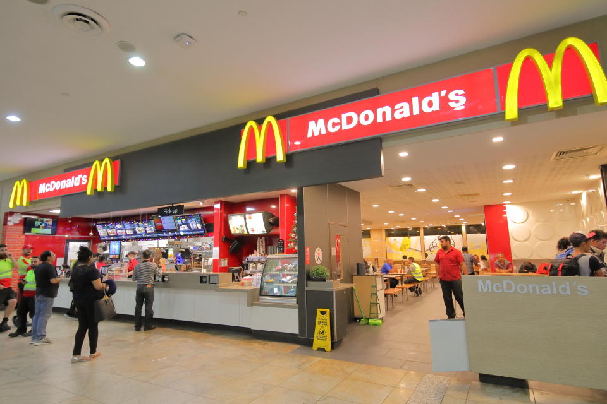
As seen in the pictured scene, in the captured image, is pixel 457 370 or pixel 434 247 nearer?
pixel 457 370

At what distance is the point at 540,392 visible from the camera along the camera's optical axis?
3.37m

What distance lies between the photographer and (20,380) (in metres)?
3.95

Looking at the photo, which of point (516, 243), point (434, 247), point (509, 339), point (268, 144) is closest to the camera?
point (509, 339)

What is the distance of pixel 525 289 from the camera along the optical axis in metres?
3.45

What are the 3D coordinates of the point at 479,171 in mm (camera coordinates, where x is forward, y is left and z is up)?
(6715, -3637, 633)

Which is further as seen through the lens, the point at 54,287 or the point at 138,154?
the point at 138,154

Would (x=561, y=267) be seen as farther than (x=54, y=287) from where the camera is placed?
No

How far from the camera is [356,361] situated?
4.50 m

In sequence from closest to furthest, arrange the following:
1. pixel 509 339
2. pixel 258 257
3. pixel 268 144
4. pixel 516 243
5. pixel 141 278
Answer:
pixel 509 339, pixel 268 144, pixel 141 278, pixel 258 257, pixel 516 243

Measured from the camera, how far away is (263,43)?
3.88 m

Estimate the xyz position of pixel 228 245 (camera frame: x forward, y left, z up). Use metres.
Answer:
(9.22, 2.12, -1.23)

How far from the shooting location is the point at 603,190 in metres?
6.52

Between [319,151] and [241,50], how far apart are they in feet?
5.69

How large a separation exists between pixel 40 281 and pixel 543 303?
283 inches

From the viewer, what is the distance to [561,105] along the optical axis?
10.9ft

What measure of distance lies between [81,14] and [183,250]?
7.95 meters

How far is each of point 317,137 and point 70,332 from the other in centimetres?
625

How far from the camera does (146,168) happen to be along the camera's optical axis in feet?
22.3

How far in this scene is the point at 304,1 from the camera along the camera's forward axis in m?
3.22

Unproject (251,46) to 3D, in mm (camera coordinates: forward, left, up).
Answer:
(3928, 623, 1883)

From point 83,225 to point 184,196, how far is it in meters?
8.24

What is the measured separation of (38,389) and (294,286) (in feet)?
11.5
